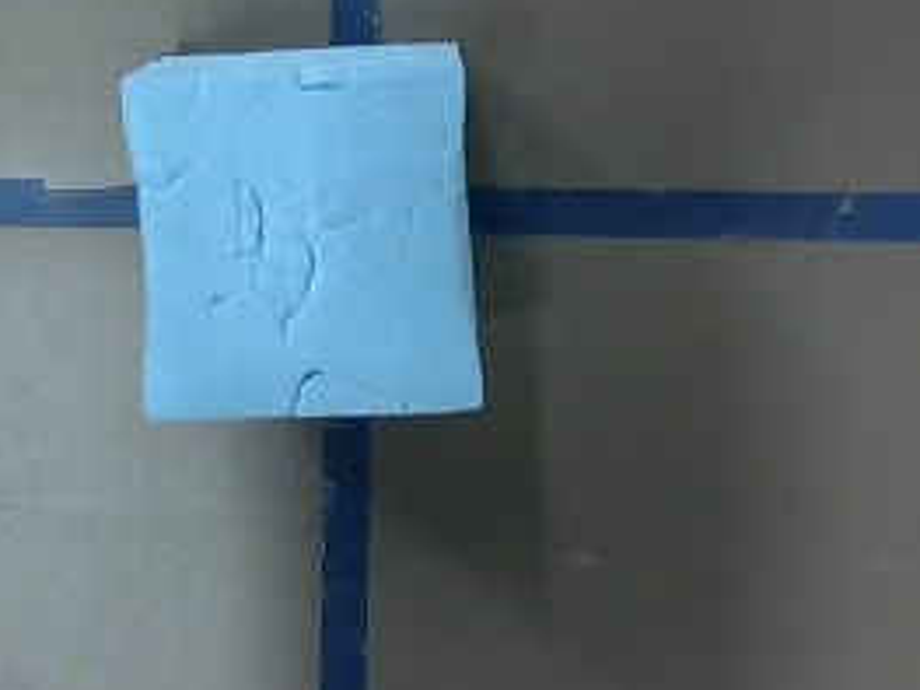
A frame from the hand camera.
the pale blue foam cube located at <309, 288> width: 5.4 cm
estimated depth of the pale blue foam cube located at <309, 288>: 27.5 cm
